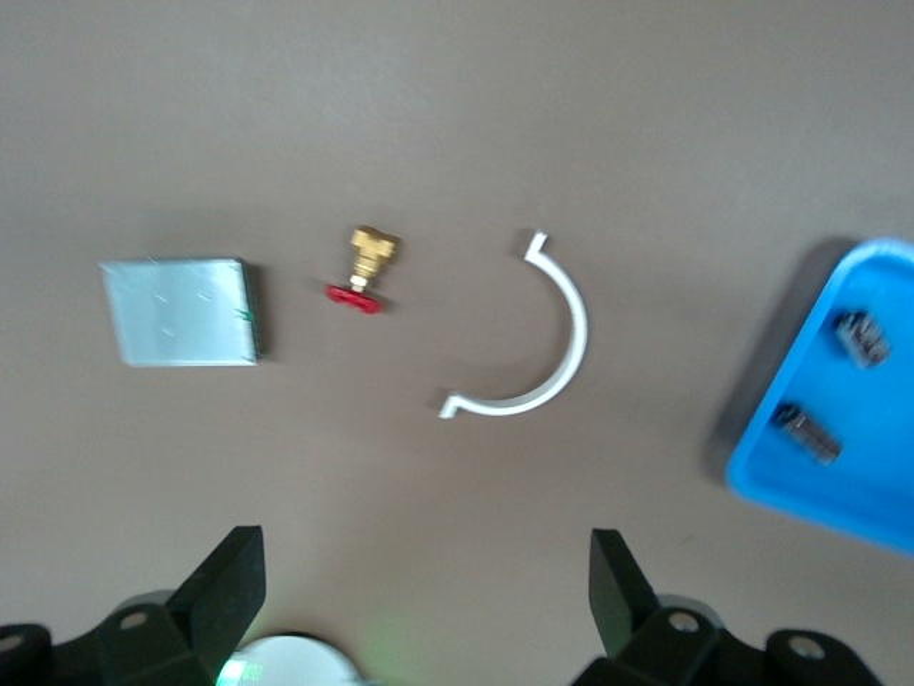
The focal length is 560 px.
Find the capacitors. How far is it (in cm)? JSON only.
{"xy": [859, 337], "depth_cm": 48.8}
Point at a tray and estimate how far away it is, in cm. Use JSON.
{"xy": [857, 488], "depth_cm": 55.9}
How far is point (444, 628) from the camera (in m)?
0.65
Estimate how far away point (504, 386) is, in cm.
55.4
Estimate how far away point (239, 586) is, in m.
0.14
